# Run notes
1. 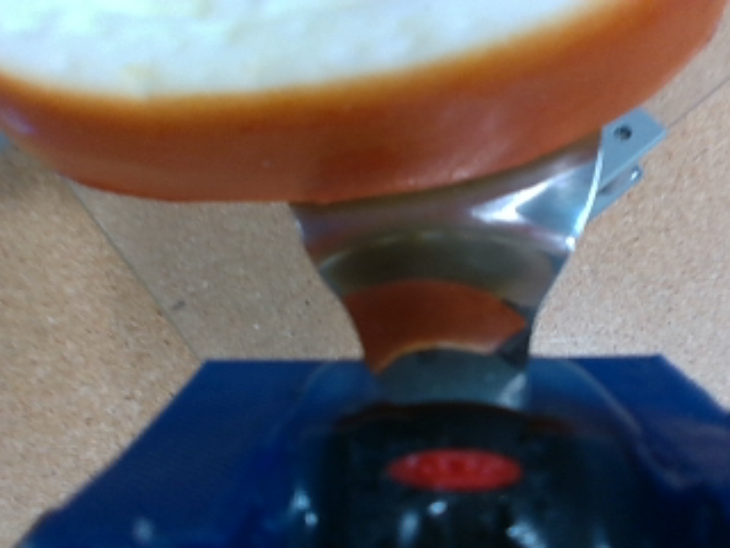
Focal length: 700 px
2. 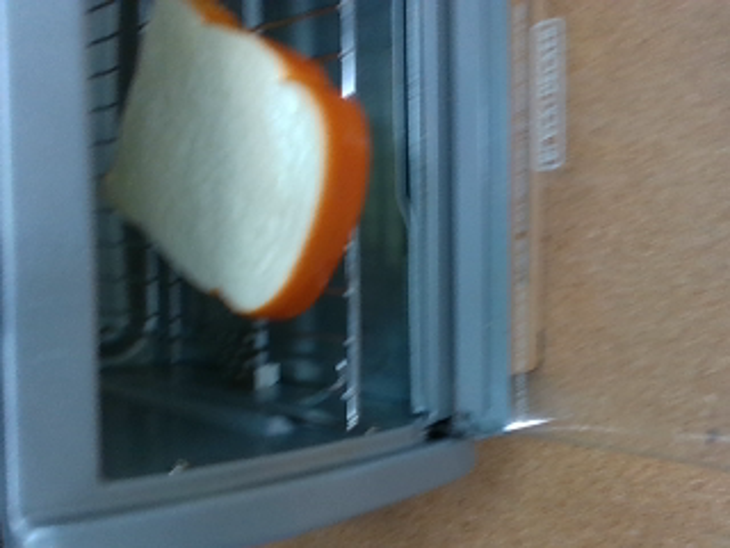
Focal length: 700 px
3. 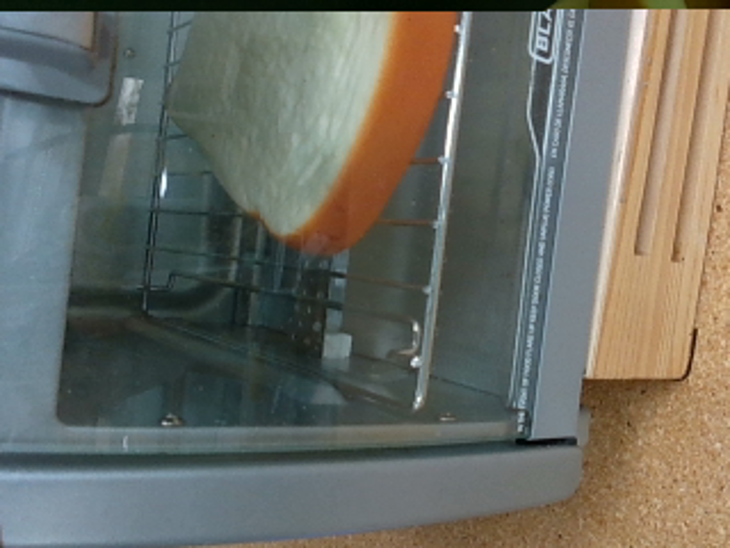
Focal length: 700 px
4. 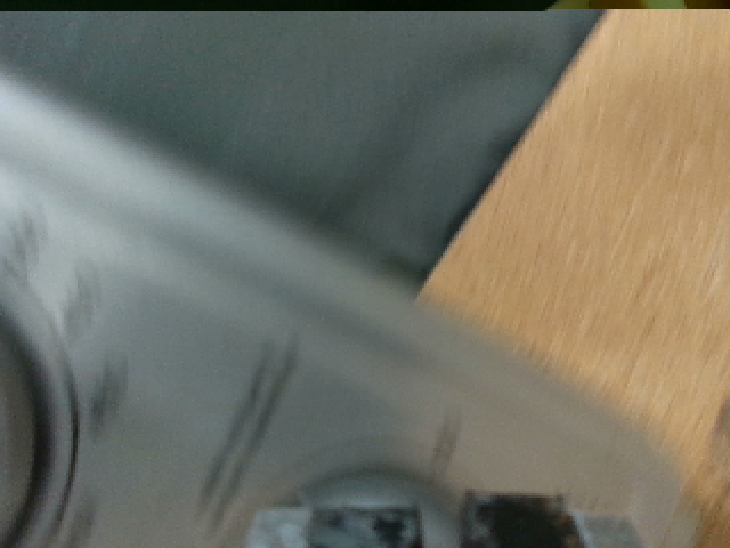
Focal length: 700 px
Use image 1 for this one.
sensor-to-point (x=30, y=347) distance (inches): 13.3
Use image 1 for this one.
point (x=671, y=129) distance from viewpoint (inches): 13.7
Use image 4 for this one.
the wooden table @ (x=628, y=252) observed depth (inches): 9.7
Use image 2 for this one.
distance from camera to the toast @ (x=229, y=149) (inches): 10.5
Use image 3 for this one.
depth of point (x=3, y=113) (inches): 5.6
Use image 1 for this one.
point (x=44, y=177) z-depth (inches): 14.2
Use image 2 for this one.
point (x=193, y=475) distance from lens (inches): 8.7
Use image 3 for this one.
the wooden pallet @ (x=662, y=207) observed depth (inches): 9.7
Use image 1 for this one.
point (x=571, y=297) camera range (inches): 13.0
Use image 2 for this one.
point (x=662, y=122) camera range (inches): 12.4
